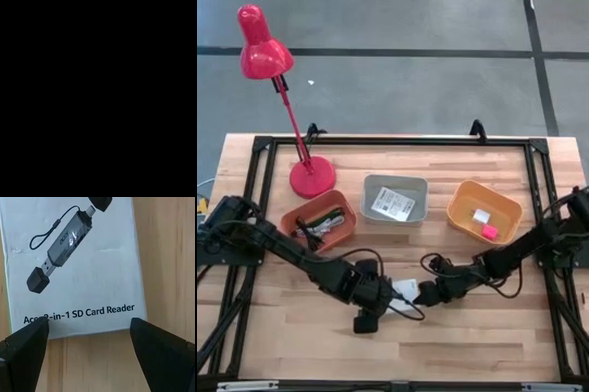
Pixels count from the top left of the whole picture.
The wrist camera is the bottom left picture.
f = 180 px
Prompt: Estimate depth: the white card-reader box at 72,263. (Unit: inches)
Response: 4.3 in

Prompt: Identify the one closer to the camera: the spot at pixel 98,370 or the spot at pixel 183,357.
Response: The spot at pixel 183,357

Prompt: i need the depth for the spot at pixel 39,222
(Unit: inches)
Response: 4.3 in

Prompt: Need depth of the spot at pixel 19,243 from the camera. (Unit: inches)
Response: 4.2 in

